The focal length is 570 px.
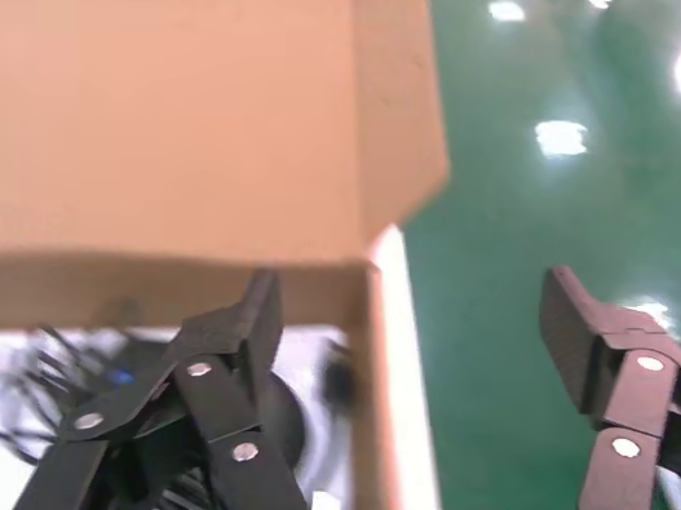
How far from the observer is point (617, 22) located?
1.801 meters

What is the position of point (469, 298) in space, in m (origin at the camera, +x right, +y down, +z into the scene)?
(0.277, 0.094, 1.189)

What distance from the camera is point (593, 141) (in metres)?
1.480

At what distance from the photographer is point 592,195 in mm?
1373

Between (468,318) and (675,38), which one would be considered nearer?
(468,318)

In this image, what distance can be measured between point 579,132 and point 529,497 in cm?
98.5

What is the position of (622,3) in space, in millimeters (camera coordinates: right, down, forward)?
(963, -862, 1867)

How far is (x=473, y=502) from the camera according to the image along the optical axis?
3.158ft

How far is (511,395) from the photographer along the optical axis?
3.519ft

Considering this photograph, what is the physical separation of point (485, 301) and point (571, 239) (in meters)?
0.292

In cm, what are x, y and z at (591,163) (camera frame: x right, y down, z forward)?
(65.7, -24.0, 143.4)

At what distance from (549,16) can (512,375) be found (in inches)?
50.08

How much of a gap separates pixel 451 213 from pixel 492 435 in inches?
20.45

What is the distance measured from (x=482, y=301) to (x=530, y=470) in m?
0.353

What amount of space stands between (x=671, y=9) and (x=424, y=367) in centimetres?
164.4

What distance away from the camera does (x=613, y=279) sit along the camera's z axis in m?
1.233

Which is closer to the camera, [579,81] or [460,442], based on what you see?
[460,442]

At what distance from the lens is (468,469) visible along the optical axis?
0.994 m

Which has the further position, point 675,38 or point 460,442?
point 675,38

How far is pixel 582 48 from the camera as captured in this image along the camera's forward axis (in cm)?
170.5

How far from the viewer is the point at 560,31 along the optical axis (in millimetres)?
1746
